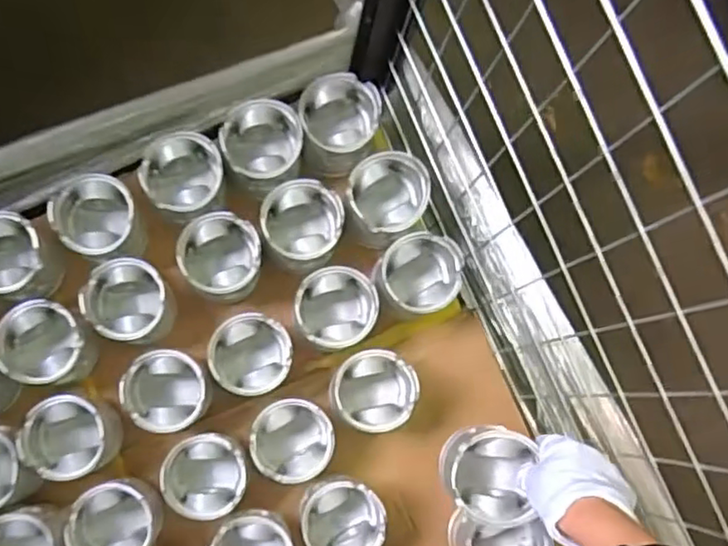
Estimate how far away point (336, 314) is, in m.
0.68
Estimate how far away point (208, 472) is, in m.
0.67
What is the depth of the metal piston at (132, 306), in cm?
73.1
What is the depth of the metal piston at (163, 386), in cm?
72.1
